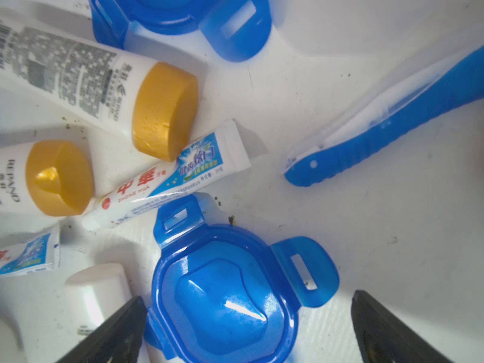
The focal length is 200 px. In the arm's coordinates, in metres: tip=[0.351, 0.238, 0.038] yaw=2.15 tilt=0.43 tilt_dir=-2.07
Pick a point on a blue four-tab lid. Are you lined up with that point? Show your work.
Blue four-tab lid: pixel (222, 295)
Spot straight below the gripper: (242, 289)
Error right in the picture ≈ -0.011 m
Error up in the picture ≈ -0.005 m
Picture right, in the arm's axes = (cos(yaw), sin(yaw)) = (cos(2.15), sin(2.15)) = (-0.547, 0.837)
Picture up, in the arm's axes = (-sin(yaw), cos(yaw)) = (-0.837, -0.547)
Move = error right × picture right + error up × picture up = -0.011 × (-0.547, 0.837) + (-0.005) × (-0.837, -0.547) = (0.010, -0.006) m
New position = tip + move = (0.351, 0.238) + (0.010, -0.006) = (0.361, 0.232) m
Distance to move = √(0.010² + (-0.006)²) = 0.012 m
Lined up (within 0.02 m)? 0.012 < 0.02, so yes
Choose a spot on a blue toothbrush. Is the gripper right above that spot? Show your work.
Blue toothbrush: pixel (402, 126)
Spot straight below the gripper: (242, 289)
Error right in the picture ≈ 0.066 m
Error up in the picture ≈ 0.077 m
Picture right, in the arm's axes = (cos(yaw), sin(yaw)) = (cos(2.15), sin(2.15)) = (-0.547, 0.837)
Picture up, in the arm's axes = (-sin(yaw), cos(yaw)) = (-0.837, -0.547)
Move = error right × picture right + error up × picture up = 0.066 × (-0.547, 0.837) + 0.077 × (-0.837, -0.547) = (-0.101, 0.013) m
New position = tip + move = (0.351, 0.238) + (-0.101, 0.013) = (0.250, 0.251) m
Distance to move = √((-0.101)² + 0.013²) = 0.102 m
Lined up (within 0.02 m)? 0.102 ≥ 0.02, so no
